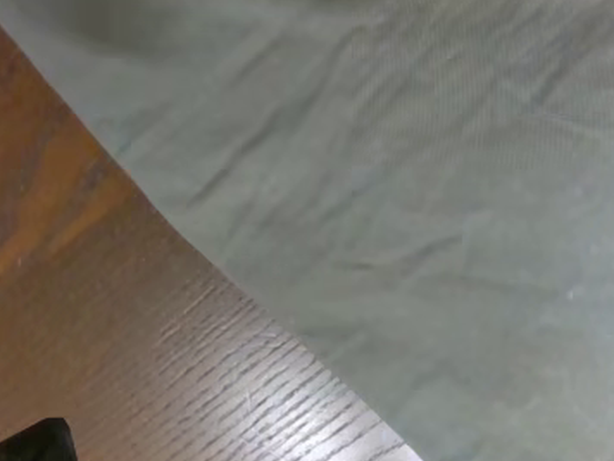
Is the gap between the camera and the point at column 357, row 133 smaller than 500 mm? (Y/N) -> Y
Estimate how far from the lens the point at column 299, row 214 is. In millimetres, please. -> Roughly 212 mm.
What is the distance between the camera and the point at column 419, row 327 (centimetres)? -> The depth is 23.0 cm.
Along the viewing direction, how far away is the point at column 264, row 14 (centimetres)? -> Approximately 19.3 cm.
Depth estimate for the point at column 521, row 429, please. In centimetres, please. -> It's roughly 24.6 cm from the lens.
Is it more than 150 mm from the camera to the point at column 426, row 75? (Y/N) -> Y
